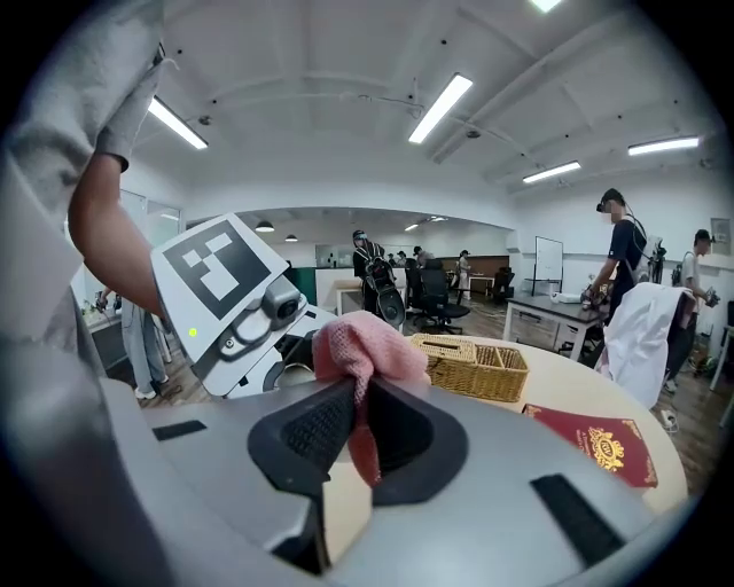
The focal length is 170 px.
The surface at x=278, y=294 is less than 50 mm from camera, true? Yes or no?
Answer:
No
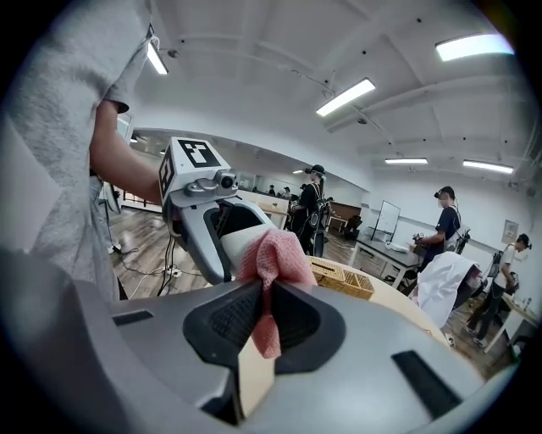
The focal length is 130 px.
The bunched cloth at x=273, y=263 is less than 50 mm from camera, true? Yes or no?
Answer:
No
